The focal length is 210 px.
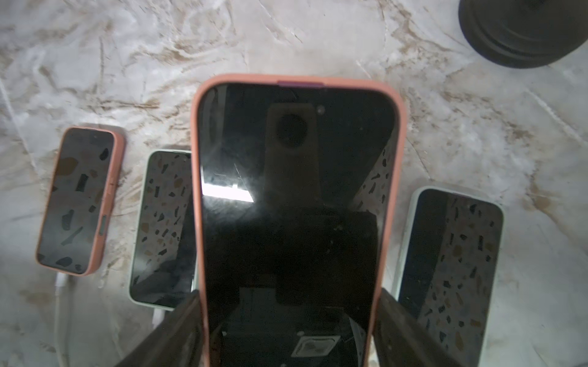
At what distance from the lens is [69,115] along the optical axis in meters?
0.251

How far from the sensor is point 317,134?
77mm

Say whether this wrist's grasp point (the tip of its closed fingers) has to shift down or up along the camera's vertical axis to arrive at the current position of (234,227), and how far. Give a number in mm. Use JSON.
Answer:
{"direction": "up", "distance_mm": 34}

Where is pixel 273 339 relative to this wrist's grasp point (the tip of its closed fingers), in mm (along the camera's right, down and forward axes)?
(-8, 14, -5)

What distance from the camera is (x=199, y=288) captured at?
8.7 centimetres

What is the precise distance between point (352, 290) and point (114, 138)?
27.4cm

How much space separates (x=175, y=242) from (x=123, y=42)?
23.9cm

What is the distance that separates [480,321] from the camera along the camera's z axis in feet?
0.556

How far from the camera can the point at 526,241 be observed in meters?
0.182

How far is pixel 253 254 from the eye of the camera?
84mm

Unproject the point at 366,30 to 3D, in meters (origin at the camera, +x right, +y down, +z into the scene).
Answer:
(0.082, -0.151, 0.220)

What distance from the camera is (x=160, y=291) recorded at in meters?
0.206

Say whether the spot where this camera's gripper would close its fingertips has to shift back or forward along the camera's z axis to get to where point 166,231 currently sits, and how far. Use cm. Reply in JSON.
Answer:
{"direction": "forward", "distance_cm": 11.5}

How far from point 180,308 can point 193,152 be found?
5.6 centimetres

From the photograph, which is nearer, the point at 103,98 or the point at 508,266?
the point at 508,266

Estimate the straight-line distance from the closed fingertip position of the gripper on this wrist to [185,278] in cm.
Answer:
15.4

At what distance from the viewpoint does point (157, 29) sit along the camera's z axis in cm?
25.0

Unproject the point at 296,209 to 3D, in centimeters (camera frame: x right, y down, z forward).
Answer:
(0.3, 1.0, 8.2)

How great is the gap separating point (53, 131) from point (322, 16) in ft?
1.131

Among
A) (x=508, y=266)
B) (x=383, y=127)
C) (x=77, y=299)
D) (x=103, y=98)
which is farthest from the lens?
(x=103, y=98)

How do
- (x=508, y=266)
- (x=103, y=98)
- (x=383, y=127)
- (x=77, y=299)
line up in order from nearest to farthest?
(x=383, y=127) → (x=508, y=266) → (x=77, y=299) → (x=103, y=98)

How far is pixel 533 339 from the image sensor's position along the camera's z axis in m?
0.173

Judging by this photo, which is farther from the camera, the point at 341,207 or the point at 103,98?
the point at 103,98

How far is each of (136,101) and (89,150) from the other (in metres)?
0.071

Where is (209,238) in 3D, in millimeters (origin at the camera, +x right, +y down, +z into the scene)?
(-33, 21, 83)

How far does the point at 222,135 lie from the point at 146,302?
0.711 feet

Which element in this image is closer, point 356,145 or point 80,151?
point 356,145
